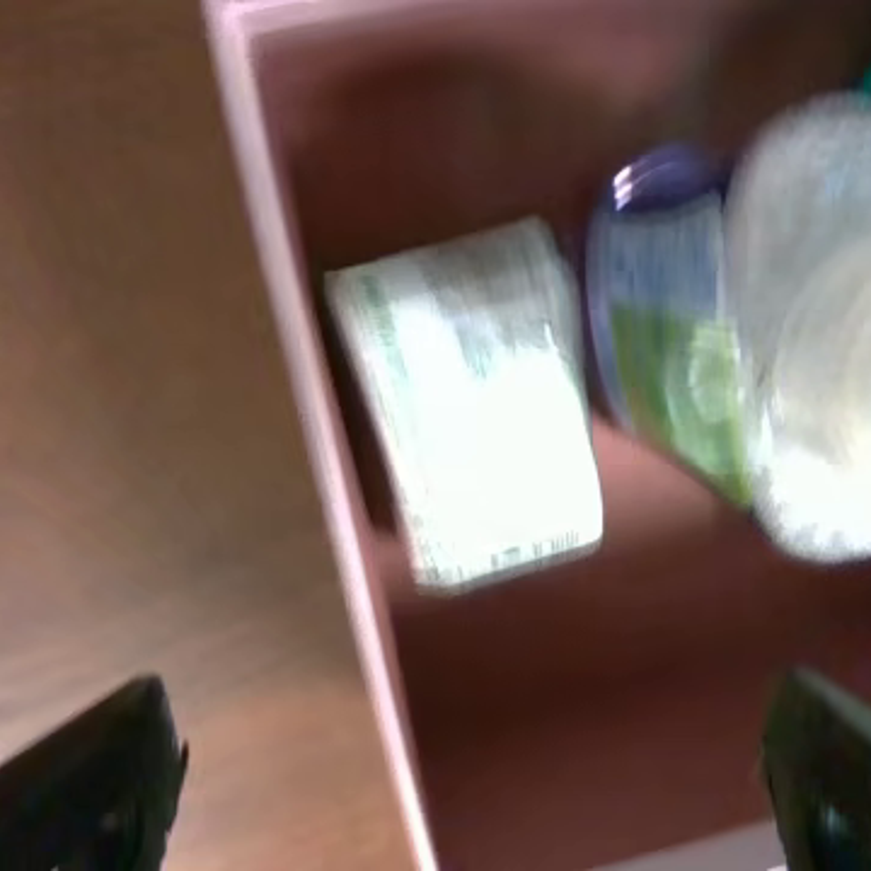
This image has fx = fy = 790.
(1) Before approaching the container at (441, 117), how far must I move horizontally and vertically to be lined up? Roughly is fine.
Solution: 1 centimetre to the left and 6 centimetres up
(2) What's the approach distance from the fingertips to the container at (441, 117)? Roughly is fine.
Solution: Approx. 15 centimetres
